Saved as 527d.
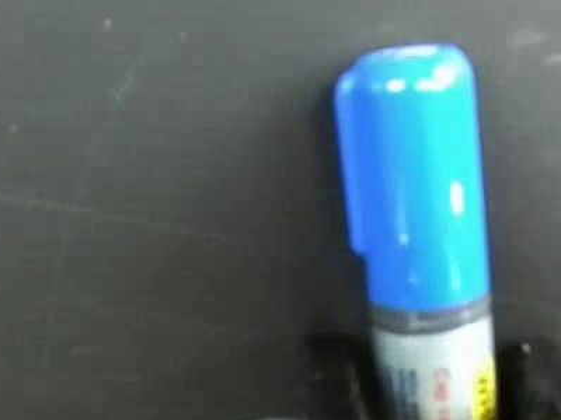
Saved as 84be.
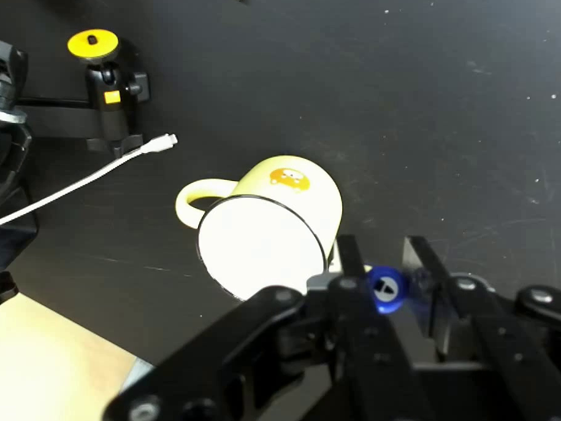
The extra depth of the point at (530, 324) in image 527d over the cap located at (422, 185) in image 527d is 2 cm.
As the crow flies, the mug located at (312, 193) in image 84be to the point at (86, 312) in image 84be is 38 cm.
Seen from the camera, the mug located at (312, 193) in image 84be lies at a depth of 32 cm.
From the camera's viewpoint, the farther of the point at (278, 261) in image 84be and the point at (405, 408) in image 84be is the point at (278, 261) in image 84be.
